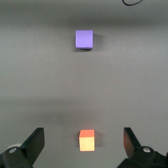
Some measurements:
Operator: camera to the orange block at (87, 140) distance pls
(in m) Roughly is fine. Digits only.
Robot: 0.54
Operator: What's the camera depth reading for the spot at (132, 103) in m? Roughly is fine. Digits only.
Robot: 0.57
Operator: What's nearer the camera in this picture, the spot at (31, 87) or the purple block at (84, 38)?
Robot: purple block at (84, 38)
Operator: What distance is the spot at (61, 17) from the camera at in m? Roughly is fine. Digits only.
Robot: 0.54
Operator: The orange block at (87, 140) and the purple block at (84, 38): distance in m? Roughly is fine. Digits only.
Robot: 0.39
